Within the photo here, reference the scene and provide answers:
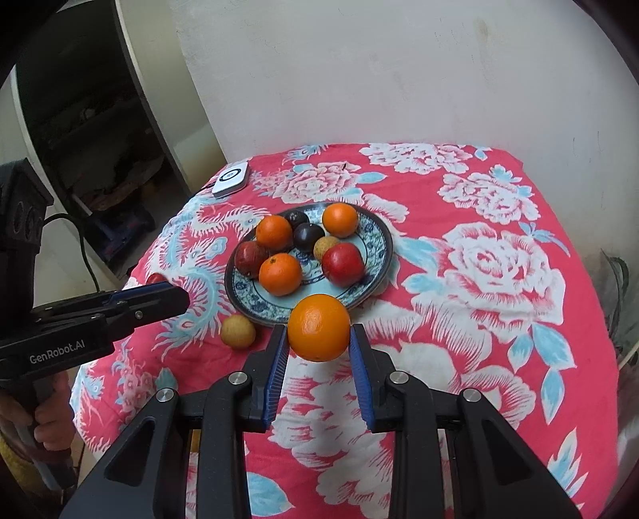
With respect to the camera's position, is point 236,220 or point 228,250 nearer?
point 228,250

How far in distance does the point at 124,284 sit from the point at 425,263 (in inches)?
65.72

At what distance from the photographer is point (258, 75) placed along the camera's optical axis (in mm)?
317

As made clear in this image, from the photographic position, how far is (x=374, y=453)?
10.6 cm

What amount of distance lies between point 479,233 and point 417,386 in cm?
18.3

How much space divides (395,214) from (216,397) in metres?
0.226

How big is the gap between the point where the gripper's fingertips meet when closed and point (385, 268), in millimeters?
73

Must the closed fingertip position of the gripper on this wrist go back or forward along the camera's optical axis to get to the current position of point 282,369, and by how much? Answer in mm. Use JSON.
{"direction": "back", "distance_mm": 30}

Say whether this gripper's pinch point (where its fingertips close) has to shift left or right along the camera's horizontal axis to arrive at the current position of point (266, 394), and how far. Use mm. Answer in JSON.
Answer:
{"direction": "left", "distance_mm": 19}

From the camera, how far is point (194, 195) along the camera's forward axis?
1.331ft

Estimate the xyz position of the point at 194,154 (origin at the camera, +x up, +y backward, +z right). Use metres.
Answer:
(0.724, -1.291, -0.801)

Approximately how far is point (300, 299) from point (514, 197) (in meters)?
0.273

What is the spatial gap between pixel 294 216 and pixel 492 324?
0.193 m

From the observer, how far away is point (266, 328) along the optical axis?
18.1 centimetres

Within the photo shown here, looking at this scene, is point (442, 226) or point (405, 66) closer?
point (442, 226)

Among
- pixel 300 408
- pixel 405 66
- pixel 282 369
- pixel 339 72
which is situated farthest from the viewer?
pixel 339 72

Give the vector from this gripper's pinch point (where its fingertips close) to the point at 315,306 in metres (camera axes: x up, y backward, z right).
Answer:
(0.019, 0.013, -0.003)

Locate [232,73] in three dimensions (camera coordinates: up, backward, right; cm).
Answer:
(35.1, -31.6, -15.8)

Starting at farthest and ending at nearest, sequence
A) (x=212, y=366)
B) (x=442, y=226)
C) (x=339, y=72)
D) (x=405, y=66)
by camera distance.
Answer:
(x=339, y=72) → (x=405, y=66) → (x=442, y=226) → (x=212, y=366)

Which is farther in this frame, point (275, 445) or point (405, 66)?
point (405, 66)

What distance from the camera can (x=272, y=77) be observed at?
31.8 cm

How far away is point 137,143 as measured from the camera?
7.071 ft

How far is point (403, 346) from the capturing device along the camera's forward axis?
0.147m

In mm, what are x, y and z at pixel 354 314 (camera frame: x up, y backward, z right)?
(-33, -171, 24)

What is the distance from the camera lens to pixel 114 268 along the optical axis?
1290mm

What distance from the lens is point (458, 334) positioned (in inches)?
5.56

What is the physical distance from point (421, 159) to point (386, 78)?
14.5 centimetres
